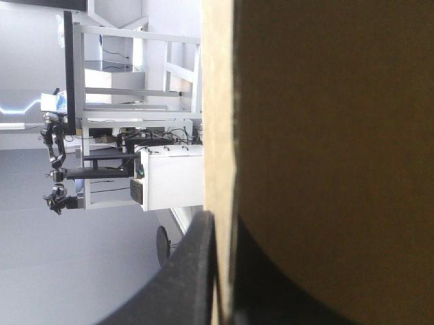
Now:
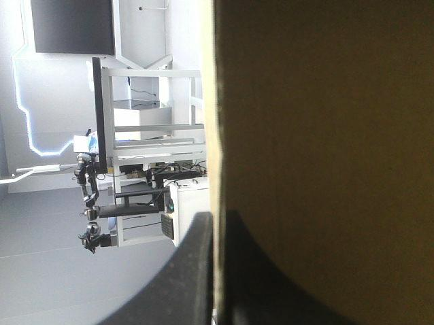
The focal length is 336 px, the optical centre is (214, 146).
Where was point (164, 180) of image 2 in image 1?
[135, 146]
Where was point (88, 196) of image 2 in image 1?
[54, 157]
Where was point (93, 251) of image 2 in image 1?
[59, 213]
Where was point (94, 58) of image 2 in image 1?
[65, 12]
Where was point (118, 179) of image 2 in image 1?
[87, 141]
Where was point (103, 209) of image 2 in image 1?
[70, 172]
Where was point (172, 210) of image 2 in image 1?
[142, 176]
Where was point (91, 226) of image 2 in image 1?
[57, 187]
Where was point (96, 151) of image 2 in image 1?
[64, 112]
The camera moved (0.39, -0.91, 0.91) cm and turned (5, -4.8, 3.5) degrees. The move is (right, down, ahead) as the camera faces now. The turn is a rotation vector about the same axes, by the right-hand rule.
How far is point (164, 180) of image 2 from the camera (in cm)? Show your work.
In image 1: (135, 146)
Lens distortion: small
Without the rotation = (135, 146) rotated by (-5, 4.8, -3.5) degrees = (165, 179)
Parallax in x = 165 − 164 = 1 px, too small to triangulate
Depth by eye ≈ 251.5 cm
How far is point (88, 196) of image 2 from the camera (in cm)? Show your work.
In image 1: (54, 157)
Lens distortion: small
Without the rotation = (54, 157) rotated by (-5, 4.8, -3.5) degrees = (88, 194)
Parallax in y = 194 − 196 = -2 px, too small to triangulate
Depth by eye ≈ 247.0 cm
